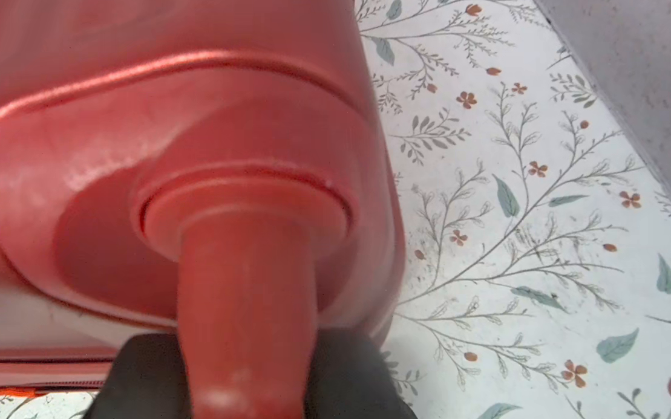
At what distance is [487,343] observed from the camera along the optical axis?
32.9 centimetres

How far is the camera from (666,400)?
31.9 cm

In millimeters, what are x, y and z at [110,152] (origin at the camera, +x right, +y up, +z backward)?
(-39, 9, -63)

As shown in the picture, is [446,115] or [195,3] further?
[446,115]

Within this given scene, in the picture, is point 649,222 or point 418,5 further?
point 418,5

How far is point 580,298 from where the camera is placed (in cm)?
34.0

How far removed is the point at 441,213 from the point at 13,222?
328mm

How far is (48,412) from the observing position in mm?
300

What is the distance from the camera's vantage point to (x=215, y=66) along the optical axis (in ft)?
0.21

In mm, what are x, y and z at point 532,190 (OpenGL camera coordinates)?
(151, 18, -368)

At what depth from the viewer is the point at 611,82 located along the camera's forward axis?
17.47 inches

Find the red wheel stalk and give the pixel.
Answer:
[245, 291]

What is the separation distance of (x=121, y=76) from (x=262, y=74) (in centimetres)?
2.4

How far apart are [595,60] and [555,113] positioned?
108 mm

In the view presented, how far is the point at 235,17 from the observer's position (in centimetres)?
6.8

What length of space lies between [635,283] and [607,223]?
0.04 metres

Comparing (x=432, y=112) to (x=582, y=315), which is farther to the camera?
(x=432, y=112)

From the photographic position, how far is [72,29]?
0.07 meters
